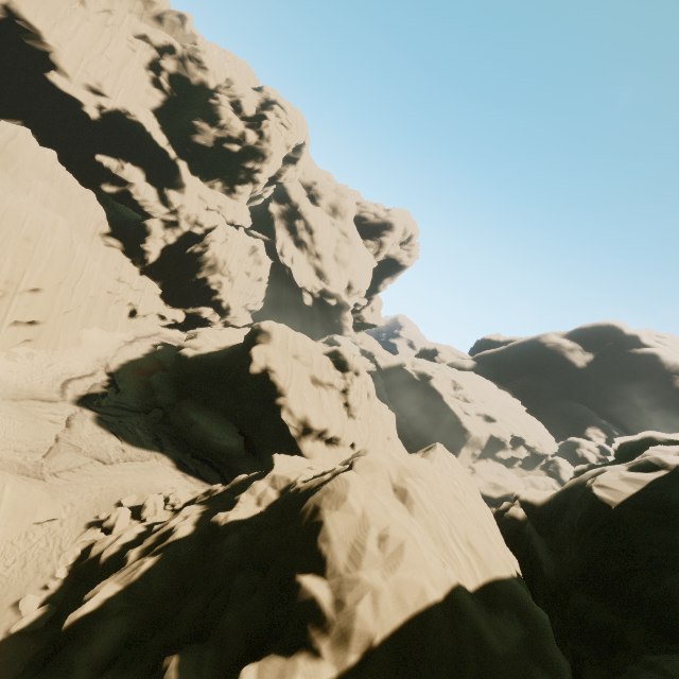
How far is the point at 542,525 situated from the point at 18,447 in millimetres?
31839

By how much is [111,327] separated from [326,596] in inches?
1489

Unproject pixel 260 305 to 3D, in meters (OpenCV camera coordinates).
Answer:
(-14.28, -6.23, 61.34)

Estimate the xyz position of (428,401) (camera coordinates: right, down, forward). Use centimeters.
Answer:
(1581, 1108, 6059)

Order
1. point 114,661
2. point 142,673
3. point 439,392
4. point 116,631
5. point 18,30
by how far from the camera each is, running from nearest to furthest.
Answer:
point 142,673, point 114,661, point 116,631, point 18,30, point 439,392

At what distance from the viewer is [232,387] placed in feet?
101

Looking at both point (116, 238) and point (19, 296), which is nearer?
point (19, 296)

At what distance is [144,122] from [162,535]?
4749cm

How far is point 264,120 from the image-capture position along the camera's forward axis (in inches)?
1930

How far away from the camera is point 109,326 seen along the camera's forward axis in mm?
36594

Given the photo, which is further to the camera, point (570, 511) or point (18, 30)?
point (18, 30)

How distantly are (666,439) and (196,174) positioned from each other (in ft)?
195

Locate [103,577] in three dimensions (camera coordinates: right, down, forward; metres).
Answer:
(-9.25, 9.33, 13.30)

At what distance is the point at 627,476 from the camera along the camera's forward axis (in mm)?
18359

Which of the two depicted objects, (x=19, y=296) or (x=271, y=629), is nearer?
(x=271, y=629)

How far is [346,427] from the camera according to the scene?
29469mm

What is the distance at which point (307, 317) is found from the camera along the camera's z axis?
2653 inches

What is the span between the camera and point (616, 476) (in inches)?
742

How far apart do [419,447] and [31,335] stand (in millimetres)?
49874

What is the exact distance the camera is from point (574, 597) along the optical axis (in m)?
14.4

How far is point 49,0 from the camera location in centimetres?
3703

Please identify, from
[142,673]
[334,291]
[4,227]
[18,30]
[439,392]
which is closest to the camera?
[142,673]

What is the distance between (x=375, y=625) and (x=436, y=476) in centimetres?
592
